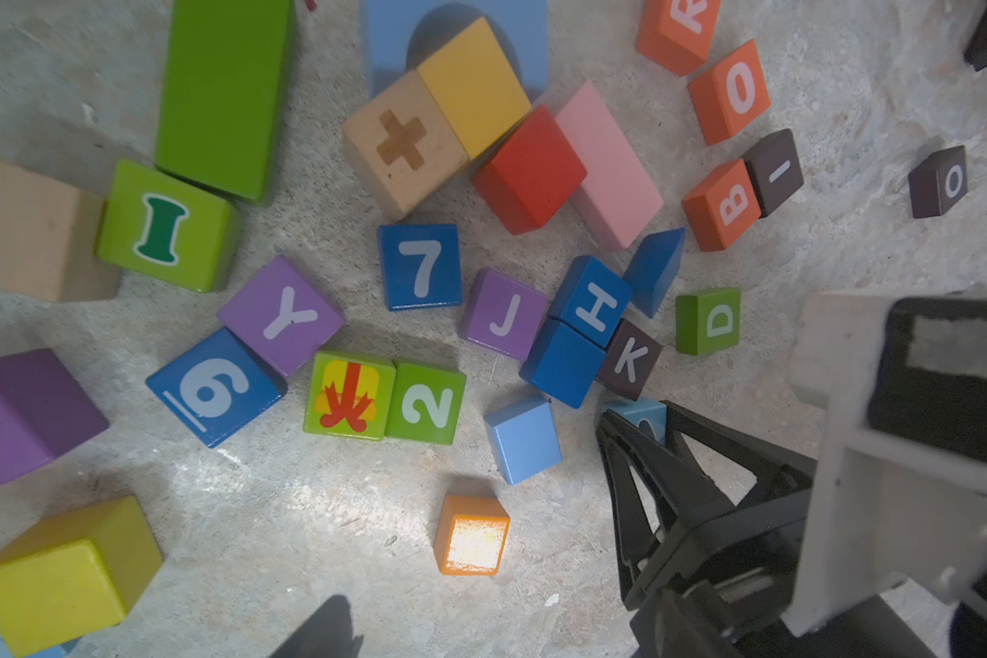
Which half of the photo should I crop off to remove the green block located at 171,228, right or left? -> left
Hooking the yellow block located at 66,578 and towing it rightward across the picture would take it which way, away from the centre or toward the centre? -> toward the centre
